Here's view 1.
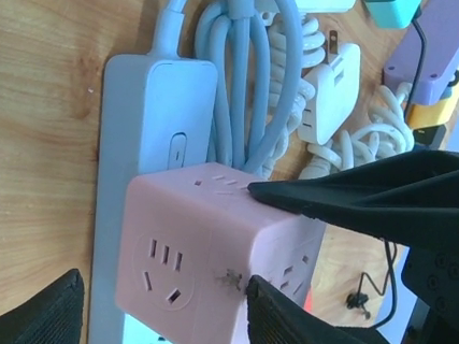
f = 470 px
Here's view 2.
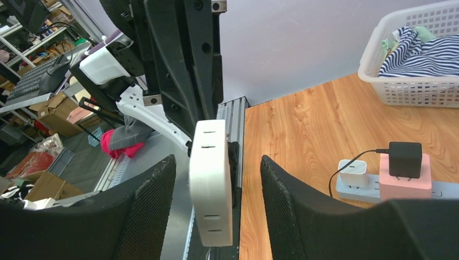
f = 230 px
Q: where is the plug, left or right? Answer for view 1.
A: right
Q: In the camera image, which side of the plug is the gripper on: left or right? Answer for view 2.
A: left
